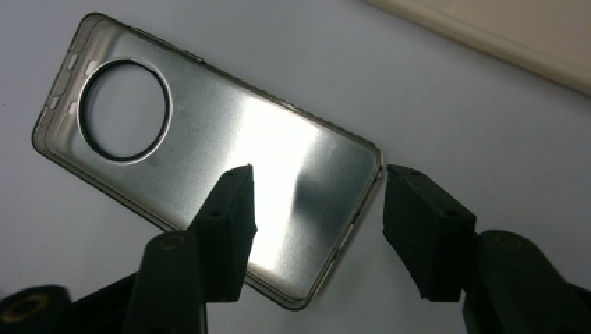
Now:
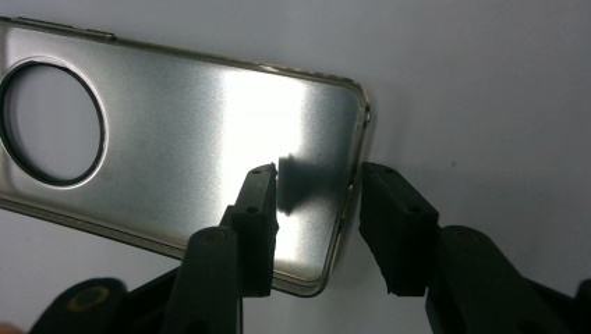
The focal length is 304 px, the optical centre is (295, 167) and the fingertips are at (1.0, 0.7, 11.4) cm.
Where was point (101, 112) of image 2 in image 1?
[168, 112]
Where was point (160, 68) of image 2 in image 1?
[228, 93]
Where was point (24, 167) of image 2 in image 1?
[86, 137]
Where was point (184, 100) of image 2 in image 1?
[232, 120]
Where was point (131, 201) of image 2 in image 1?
[165, 188]
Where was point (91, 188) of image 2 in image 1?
[135, 169]
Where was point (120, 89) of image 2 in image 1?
[190, 100]
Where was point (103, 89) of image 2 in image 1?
[177, 97]
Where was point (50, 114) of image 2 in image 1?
[126, 102]
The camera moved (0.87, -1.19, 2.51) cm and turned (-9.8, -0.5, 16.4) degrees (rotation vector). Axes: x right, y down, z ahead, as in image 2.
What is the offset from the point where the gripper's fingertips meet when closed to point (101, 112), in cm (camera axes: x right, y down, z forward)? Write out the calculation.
Same point in image 1: (168, 112)
Lens distortion: small
With the camera's turn undone = (168, 112) rotated by (9.8, 0.5, -16.4) degrees = (148, 97)
Parallax in x = 148 - 101 = 47 px
Pixels from centre = 148 - 295 = -147 px
Depth = (focal length · move right - pixels from centre · move ahead) / parallax = (304 · 0.87 - (-147) · 2.51) / 47 = (264.48 - (-368.97)) / 47 = 633.45 / 47 = 13.5 cm
Right of the camera = (x - centre x) · depth / focal length = (101 - 295) · 13.5 / 304 = -8.6 cm
Down from the camera = (y - centre y) · depth / focal length = (112 - 167) · 13.5 / 304 = -2.4 cm
Offset = (right, down, depth) - fingertips = (-8.6, -2.4, 13.5) - (1.0, 0.7, 11.4) = (-9.6, -3.1, 2.1) cm
Would the fingertips close on that exact spot? no
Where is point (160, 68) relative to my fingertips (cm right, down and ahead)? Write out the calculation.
Same point in image 1: (228, 93)
Lens distortion: small
With the camera's turn undone = (228, 93) rotated by (9.8, 0.5, -16.4) degrees = (201, 59)
Parallax in x = 201 - 160 = 41 px
Pixels from centre = 201 - 295 = -94 px
Depth = (focal length · move right - pixels from centre · move ahead) / parallax = (304 · 0.87 - (-94) · 2.51) / 41 = (264.48 - (-235.94)) / 41 = 500.42 / 41 = 12.2 cm
Right of the camera = (x - centre x) · depth / focal length = (160 - 295) · 12.2 / 304 = -5.4 cm
Down from the camera = (y - centre y) · depth / focal length = (68 - 167) · 12.2 / 304 = -4.0 cm
Offset = (right, down, depth) - fingertips = (-5.4, -4.0, 12.2) - (1.0, 0.7, 11.4) = (-6.4, -4.7, 0.8) cm
Would the fingertips close on that exact spot? no
